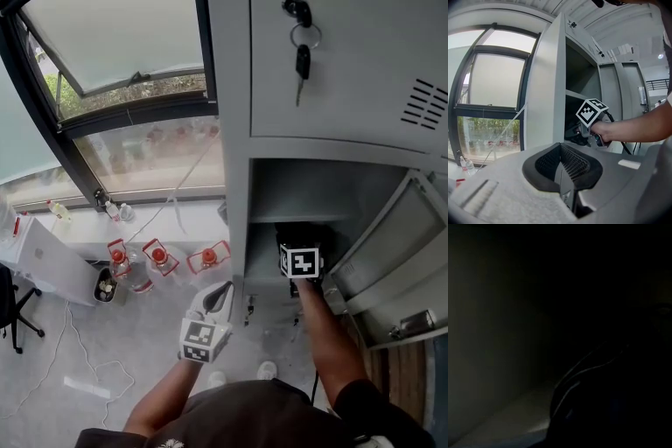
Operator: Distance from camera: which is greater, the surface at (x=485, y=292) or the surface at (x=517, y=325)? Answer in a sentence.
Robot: Of the pair the surface at (x=485, y=292) and the surface at (x=517, y=325), the one farther out is the surface at (x=517, y=325).
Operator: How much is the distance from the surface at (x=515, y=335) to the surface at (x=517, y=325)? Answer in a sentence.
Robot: A string stretched from the surface at (x=515, y=335) to the surface at (x=517, y=325) would measure 13 millimetres.
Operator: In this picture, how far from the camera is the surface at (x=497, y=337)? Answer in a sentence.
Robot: The surface at (x=497, y=337) appears at a camera distance of 193 millimetres.
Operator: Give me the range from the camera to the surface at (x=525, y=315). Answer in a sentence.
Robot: The distance between the camera and the surface at (x=525, y=315) comes out to 220 millimetres.
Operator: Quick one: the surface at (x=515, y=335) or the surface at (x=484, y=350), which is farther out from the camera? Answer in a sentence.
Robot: In this photo, of the surface at (x=484, y=350) and the surface at (x=515, y=335), the more distant one is the surface at (x=515, y=335).
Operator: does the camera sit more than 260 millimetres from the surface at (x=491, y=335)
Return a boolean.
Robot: False
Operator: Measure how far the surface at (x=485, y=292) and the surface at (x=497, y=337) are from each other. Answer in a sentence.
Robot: The surface at (x=497, y=337) lies at a distance from the surface at (x=485, y=292) of about 50 millimetres.
